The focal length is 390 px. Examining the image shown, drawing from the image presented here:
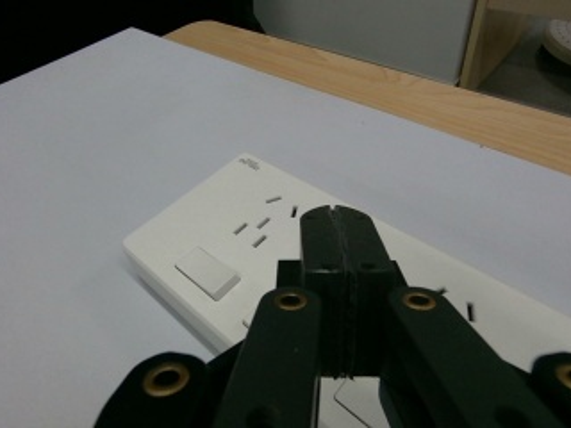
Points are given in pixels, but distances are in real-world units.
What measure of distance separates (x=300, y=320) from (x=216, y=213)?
0.439 feet

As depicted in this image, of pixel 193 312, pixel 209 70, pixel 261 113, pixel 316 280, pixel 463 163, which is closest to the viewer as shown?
pixel 316 280

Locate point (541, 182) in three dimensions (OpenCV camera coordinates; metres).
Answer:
(0.147, -0.018, 0.216)

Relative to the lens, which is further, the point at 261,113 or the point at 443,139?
the point at 261,113

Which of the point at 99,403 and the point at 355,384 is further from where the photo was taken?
the point at 99,403

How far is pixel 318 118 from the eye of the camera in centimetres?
28.5

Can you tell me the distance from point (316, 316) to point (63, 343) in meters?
0.16

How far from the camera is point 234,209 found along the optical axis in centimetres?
19.3

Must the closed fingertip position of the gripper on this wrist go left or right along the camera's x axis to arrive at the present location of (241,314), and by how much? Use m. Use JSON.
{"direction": "left", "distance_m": 0.030}

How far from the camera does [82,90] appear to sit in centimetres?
35.9

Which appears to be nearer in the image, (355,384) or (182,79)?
(355,384)

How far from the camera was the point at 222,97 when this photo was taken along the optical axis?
1.056 ft

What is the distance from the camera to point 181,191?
24.6 cm

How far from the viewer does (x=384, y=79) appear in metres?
0.36

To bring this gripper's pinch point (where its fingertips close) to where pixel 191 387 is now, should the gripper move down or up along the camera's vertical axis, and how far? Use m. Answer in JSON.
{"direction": "down", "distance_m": 0.018}

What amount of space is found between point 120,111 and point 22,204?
0.11 metres

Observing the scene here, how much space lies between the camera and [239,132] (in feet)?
0.93

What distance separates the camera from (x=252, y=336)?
62 mm

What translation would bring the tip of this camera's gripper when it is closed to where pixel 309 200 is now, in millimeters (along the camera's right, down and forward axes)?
(-1, -13, 79)

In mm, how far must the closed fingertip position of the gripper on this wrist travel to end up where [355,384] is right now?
53

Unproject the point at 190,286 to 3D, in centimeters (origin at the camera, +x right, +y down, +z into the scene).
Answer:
(-4.0, 3.0, 16.5)

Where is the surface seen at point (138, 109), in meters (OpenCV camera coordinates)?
(-0.121, -0.086, 0.323)

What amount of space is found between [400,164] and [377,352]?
0.591 ft

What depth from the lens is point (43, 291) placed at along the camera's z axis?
204 mm

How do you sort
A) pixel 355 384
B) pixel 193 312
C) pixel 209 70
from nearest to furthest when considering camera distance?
pixel 355 384 < pixel 193 312 < pixel 209 70

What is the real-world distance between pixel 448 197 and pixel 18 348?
0.23 m

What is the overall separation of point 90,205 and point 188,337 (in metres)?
0.12
